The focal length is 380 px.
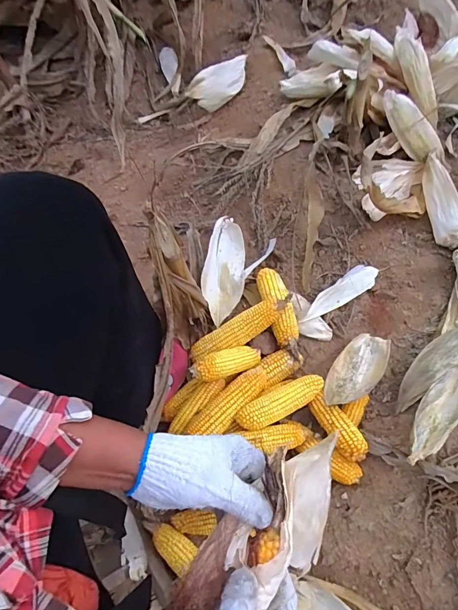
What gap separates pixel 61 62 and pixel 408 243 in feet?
3.376

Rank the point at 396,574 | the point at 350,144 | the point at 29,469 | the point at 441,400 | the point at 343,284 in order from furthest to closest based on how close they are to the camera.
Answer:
the point at 350,144
the point at 343,284
the point at 441,400
the point at 396,574
the point at 29,469

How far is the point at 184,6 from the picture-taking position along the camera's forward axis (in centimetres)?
118.8

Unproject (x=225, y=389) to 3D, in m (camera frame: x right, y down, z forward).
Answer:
(-0.001, 0.151, 0.648)

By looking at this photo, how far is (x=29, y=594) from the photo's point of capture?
26.4 centimetres

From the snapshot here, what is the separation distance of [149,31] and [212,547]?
1328 mm

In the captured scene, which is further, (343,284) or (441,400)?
(343,284)

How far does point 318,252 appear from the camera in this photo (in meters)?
0.802

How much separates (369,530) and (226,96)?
1.017m

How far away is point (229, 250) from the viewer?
2.584 feet

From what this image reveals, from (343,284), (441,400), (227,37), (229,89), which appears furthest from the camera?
(227,37)

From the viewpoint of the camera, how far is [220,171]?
0.835 metres

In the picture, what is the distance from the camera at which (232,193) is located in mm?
800

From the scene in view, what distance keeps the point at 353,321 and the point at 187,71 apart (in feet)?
2.756

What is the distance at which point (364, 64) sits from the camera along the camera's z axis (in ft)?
2.397

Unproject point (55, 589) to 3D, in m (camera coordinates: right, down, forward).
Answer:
(-0.138, 0.232, 0.303)

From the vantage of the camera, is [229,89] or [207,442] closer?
[207,442]

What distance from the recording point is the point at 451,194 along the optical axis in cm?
76.3

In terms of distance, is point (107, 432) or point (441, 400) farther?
point (441, 400)

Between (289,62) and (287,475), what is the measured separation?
3.616 feet

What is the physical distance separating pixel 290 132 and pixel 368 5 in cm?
69.7

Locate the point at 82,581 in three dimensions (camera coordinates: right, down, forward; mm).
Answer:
(-127, 246, 327)

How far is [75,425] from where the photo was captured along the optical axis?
31.0 cm
